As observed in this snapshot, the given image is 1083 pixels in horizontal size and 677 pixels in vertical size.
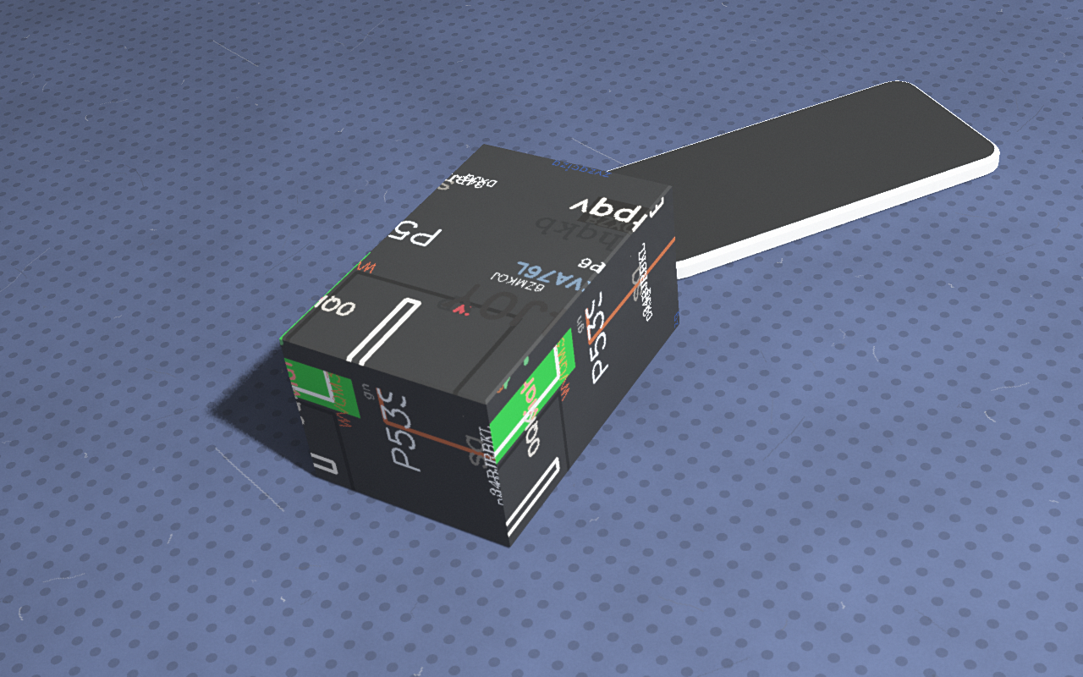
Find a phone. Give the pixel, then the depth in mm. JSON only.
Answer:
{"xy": [811, 172], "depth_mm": 580}

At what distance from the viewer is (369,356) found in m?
0.433

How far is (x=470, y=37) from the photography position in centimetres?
71.8

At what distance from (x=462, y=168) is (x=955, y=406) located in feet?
0.611

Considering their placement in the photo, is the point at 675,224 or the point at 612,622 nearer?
the point at 612,622

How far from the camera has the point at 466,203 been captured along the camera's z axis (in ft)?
1.615

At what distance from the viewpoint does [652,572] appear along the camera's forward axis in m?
0.437

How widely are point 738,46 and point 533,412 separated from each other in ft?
1.005

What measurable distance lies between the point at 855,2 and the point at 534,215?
298mm

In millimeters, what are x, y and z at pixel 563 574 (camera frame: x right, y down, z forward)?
(7, 71, 440)

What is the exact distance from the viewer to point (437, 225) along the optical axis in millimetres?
484

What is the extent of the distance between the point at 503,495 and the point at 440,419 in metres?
0.031

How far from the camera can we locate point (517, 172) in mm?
504

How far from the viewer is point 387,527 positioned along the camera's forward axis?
0.463 m

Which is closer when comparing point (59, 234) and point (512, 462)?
point (512, 462)

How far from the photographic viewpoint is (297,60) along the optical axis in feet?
2.354

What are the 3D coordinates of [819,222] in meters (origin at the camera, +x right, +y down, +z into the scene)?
(0.107, -0.044, 0.557)

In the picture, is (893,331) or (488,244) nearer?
(488,244)
